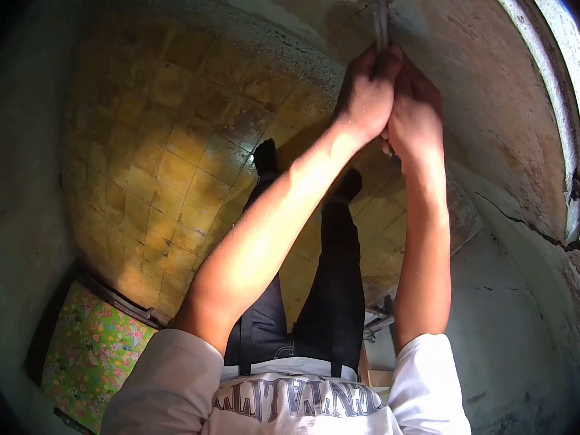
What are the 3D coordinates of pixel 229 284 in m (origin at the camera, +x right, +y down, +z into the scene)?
(-0.063, 0.069, 0.221)

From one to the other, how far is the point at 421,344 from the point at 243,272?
0.24 meters

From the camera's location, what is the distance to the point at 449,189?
38.53 inches

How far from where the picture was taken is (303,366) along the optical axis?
0.38m

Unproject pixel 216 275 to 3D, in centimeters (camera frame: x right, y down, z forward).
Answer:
(-7.8, 6.1, 22.3)

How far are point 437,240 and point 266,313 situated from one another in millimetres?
410

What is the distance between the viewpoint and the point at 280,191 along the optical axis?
21.8cm

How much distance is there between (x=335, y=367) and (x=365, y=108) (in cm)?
47.9

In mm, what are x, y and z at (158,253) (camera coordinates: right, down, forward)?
(-950, 258, 1387)

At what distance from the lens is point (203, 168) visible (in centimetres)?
100.3

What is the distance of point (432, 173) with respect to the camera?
0.17m

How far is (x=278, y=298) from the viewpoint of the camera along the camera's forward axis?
56.1 centimetres

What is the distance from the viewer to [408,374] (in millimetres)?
194

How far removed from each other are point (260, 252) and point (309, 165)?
100 millimetres

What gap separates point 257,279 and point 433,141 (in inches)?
9.03

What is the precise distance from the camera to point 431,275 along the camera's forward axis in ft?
0.70

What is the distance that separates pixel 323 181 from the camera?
0.22 m
